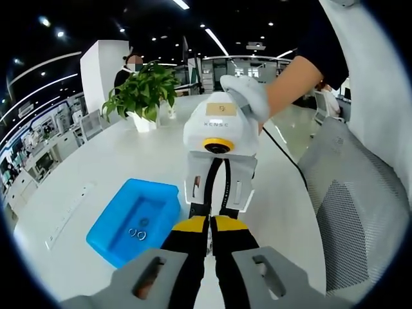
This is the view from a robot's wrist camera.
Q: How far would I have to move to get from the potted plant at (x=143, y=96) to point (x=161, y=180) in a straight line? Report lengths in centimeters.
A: Roughly 38.3 centimetres in a straight line.
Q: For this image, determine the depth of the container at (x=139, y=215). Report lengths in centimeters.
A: About 22.5 centimetres from the camera.
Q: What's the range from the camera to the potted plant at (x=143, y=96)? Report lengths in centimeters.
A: Maybe 48.6 centimetres.
